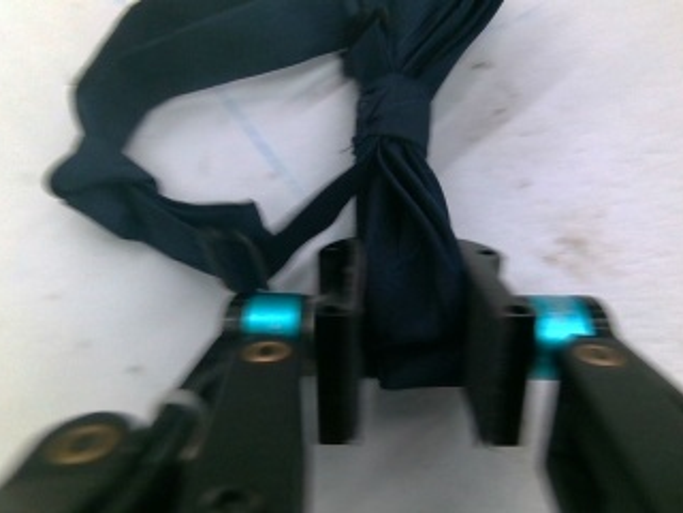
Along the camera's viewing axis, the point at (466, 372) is 8.5 cm out.
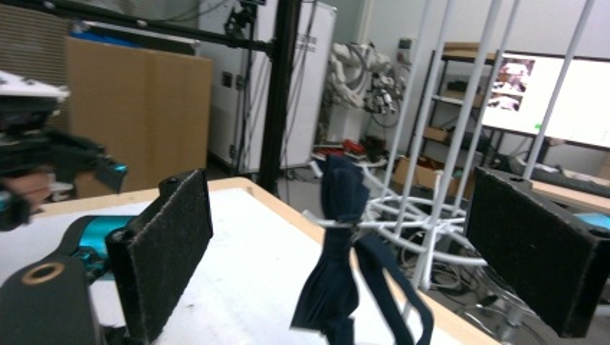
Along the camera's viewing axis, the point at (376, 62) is 326.5 cm out.
